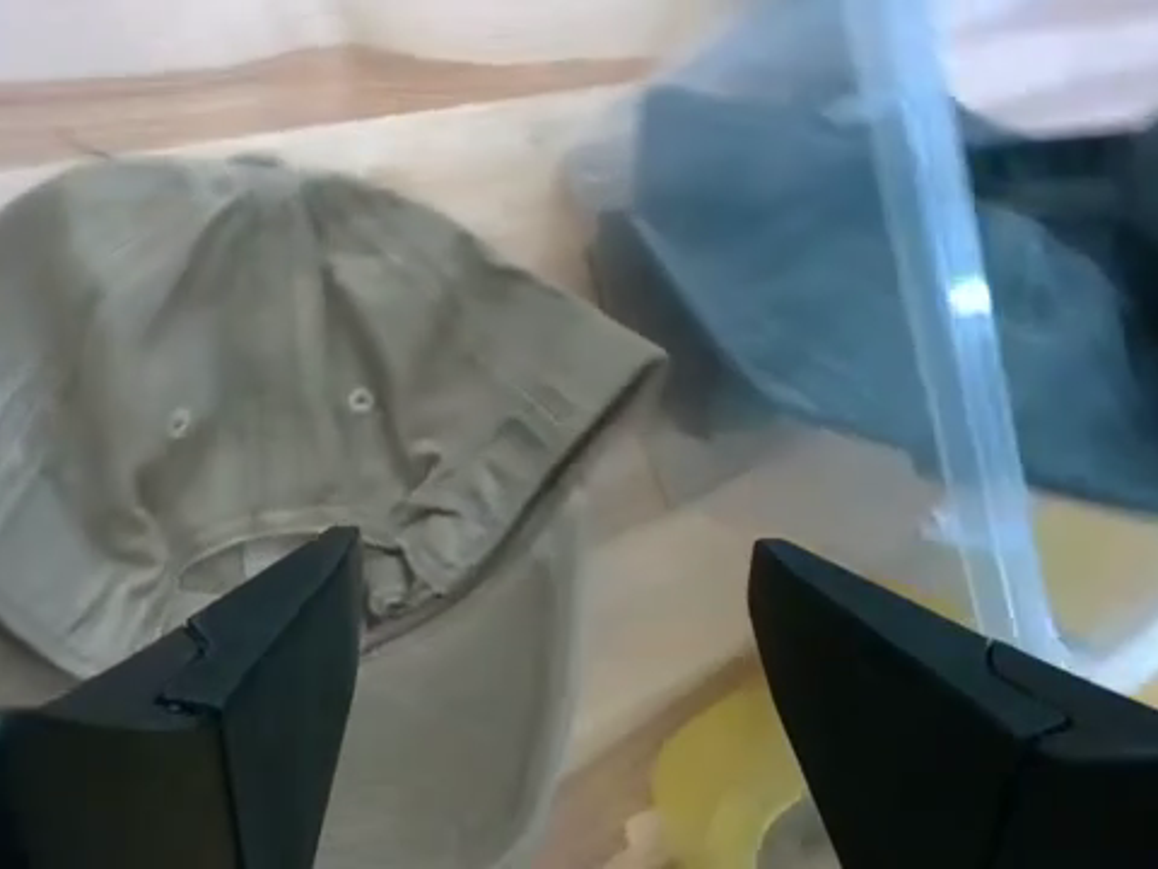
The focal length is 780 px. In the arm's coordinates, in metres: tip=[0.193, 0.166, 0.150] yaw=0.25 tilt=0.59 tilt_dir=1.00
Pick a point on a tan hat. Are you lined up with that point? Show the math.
Tan hat: pixel (218, 360)
Where the gripper would land: (338, 520)
Error right in the picture ≈ -0.037 m
Error up in the picture ≈ 0.048 m
Picture right, in the arm's axes = (cos(yaw), sin(yaw)) = (cos(0.25), sin(0.25)) = (0.969, 0.247)
Picture up, in the arm's axes = (-sin(yaw), cos(yaw)) = (-0.247, 0.969)
Move = error right × picture right + error up × picture up = -0.037 × (0.969, 0.247) + 0.048 × (-0.247, 0.969) = (-0.048, 0.037) m
Target = tip + move = (0.193, 0.166) + (-0.048, 0.037) = (0.145, 0.203) m
Distance to move = √((-0.048)² + 0.037²) = 0.061 m
Lined up (within 0.02 m)? 0.061 ≥ 0.02, so no
